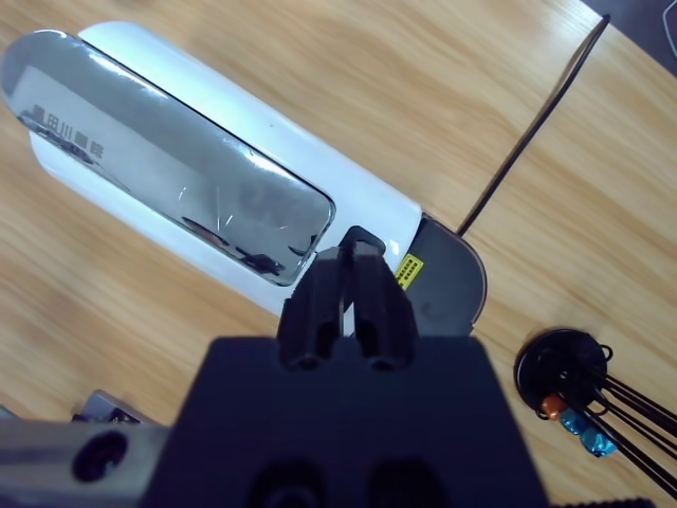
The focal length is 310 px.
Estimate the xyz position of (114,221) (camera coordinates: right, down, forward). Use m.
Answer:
(-0.272, -0.054, 0.366)

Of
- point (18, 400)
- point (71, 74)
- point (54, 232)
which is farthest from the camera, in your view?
point (18, 400)

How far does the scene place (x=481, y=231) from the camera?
363 millimetres

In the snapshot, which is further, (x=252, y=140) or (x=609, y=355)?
(x=609, y=355)

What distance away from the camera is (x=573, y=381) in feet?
1.157

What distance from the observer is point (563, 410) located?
1.095 ft

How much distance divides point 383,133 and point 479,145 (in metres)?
0.109

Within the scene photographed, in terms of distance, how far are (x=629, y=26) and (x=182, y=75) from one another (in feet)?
1.556

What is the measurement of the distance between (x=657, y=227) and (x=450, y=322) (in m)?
0.345

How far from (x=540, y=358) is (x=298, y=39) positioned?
454 millimetres

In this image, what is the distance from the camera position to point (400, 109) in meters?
0.348

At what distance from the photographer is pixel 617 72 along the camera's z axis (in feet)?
1.112

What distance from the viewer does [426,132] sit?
0.350 metres

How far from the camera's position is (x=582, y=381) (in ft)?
1.155

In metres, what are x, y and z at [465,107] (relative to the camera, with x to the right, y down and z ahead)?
(0.132, -0.177, 0.346)

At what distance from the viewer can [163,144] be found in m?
0.143

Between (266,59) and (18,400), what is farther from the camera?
(18,400)
